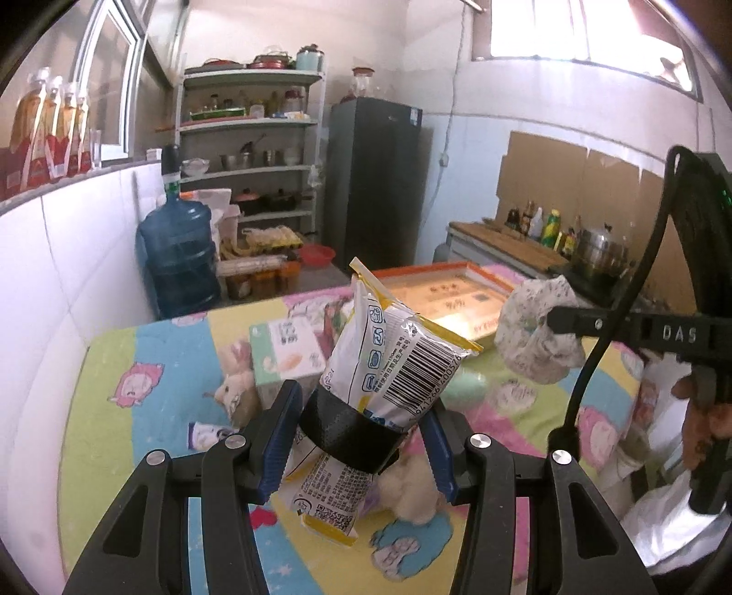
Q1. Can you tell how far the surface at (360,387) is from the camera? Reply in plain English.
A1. Approximately 9.6 cm.

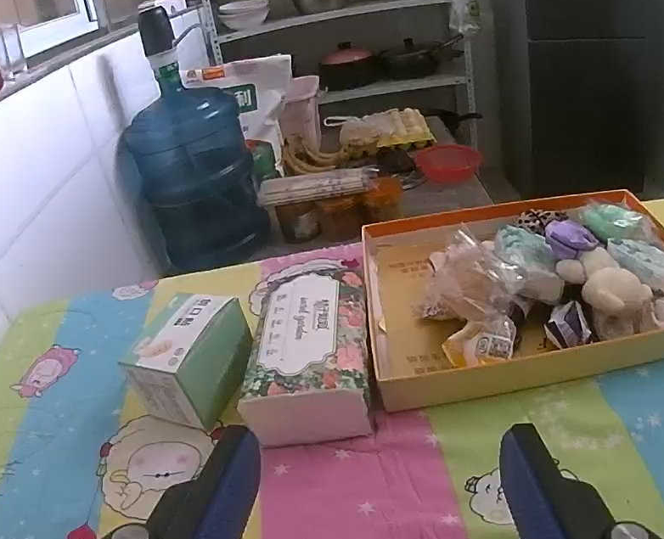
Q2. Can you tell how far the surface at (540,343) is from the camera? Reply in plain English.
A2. Approximately 39.2 cm.

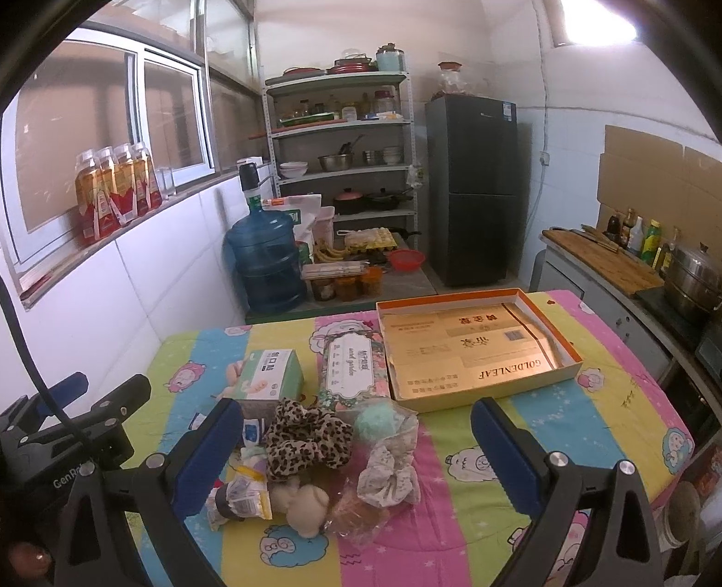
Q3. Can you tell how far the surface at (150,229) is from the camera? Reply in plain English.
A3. Approximately 52.9 cm.

